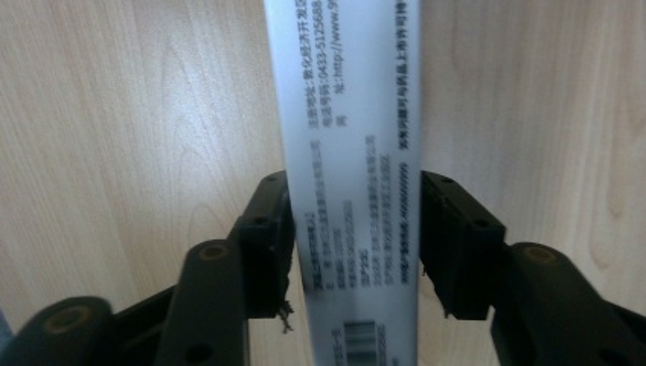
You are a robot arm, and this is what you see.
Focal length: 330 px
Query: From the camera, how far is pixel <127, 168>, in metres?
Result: ~0.163m
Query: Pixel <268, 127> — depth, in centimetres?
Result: ~15.9cm
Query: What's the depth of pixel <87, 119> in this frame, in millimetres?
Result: ~155mm
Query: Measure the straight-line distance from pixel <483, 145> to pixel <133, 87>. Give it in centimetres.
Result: ~17.0cm
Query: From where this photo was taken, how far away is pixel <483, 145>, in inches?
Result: ~6.5in
